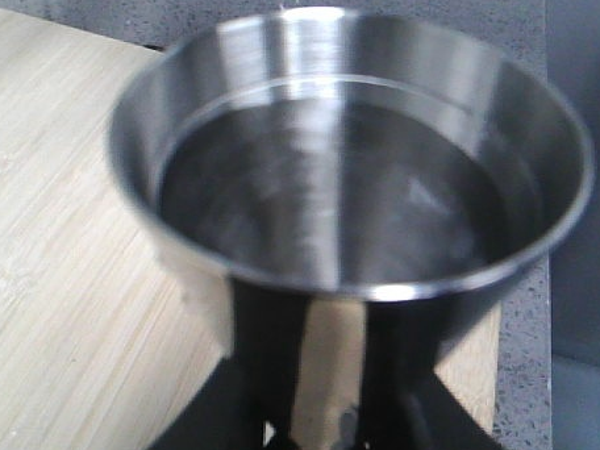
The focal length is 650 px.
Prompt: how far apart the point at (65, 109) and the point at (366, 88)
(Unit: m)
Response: 0.216 m

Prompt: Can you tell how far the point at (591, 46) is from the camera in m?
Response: 0.771 m

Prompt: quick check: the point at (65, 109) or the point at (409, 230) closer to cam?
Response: the point at (409, 230)

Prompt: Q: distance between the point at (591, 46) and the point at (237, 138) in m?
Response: 0.779 m

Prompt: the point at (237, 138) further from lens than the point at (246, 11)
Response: no

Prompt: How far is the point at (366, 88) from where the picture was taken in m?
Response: 0.116 m

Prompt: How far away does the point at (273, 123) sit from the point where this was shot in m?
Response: 0.116 m

